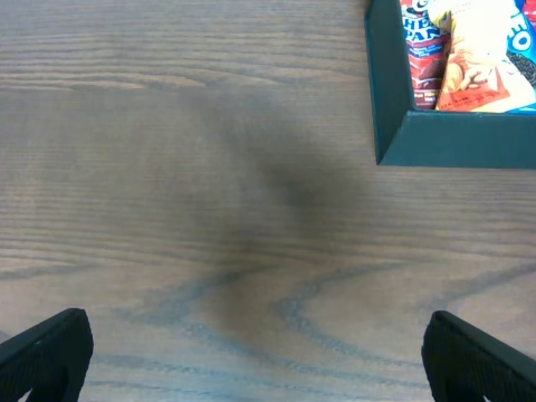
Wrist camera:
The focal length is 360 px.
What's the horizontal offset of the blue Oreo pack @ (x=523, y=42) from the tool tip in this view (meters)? 0.203m to the right
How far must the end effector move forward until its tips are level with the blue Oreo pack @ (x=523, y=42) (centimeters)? approximately 22.6cm
